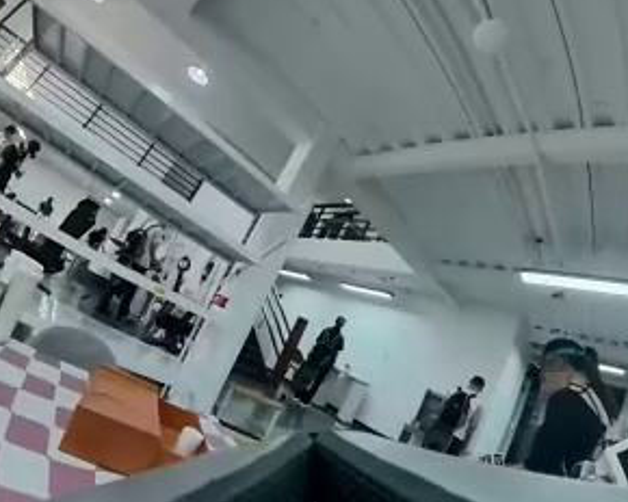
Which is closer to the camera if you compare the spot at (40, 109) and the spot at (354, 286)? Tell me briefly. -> The spot at (40, 109), it seems.
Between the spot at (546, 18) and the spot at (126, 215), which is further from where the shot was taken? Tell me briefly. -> The spot at (126, 215) is farther.
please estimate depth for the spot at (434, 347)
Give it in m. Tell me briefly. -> It's 4.79 metres away.
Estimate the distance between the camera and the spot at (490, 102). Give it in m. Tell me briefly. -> 1.95 metres, roughly.
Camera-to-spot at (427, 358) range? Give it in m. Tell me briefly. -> 4.75 metres from the camera.
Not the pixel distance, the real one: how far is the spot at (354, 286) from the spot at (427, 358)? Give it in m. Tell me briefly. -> 1.80 metres or so.
